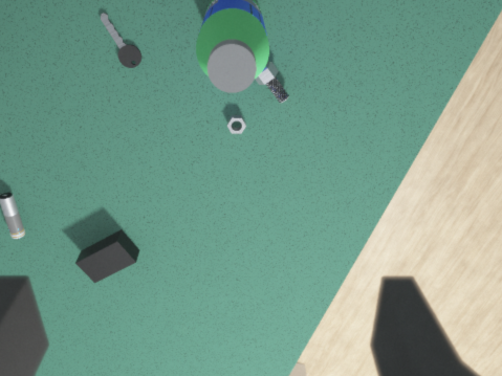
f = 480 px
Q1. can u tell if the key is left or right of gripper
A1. left

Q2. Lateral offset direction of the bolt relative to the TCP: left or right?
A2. right

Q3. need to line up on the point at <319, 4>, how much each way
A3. 0.066 m to the right, then 0.005 m up

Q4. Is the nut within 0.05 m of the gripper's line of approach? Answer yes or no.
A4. no

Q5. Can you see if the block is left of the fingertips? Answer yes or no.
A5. yes

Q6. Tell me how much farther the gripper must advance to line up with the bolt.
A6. 0.347 m

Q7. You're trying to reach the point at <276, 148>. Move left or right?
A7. right

